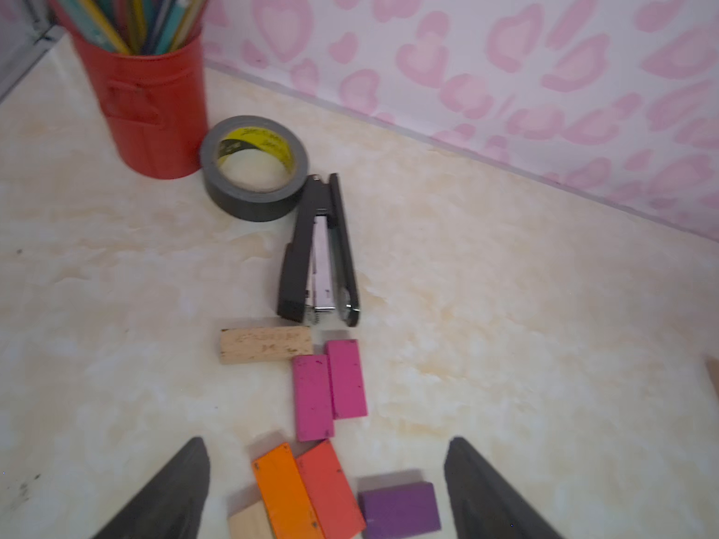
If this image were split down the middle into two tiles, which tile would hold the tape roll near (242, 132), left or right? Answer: Left.
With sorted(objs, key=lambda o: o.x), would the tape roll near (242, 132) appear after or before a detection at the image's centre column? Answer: Before.
